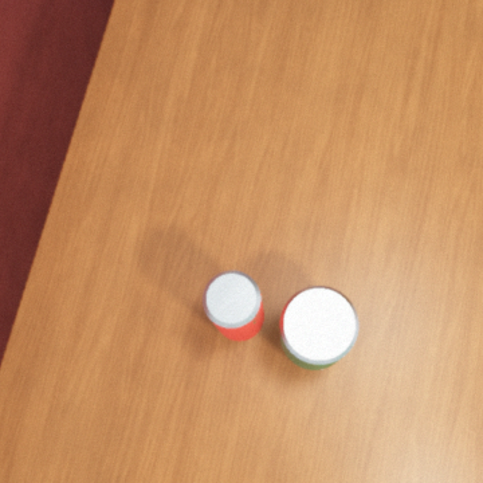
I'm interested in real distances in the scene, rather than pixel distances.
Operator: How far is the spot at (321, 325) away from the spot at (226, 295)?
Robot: 9.3 centimetres
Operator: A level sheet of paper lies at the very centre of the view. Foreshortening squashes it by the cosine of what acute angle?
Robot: 14 degrees
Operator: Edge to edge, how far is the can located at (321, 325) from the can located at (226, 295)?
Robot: 2.0 centimetres
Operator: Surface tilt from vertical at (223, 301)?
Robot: 90 degrees
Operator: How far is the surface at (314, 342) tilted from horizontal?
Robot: 0 degrees
